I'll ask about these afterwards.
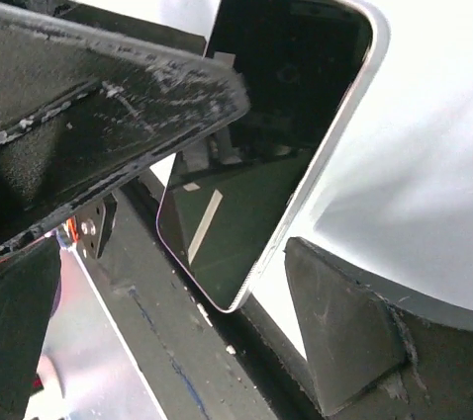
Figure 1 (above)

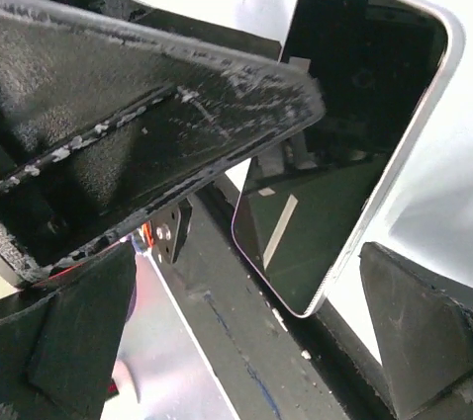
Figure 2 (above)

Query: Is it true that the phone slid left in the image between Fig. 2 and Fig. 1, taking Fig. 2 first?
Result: yes
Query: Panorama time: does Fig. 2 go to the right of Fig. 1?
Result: no
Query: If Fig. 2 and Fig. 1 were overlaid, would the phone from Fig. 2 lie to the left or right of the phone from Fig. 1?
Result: right
